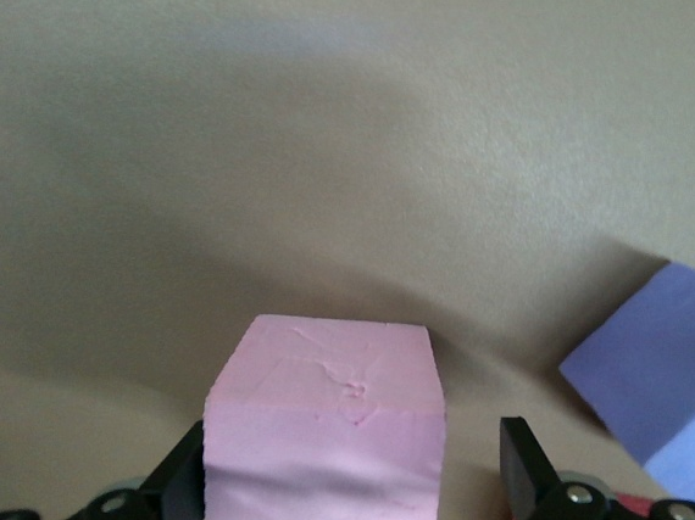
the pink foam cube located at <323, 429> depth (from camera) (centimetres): 12
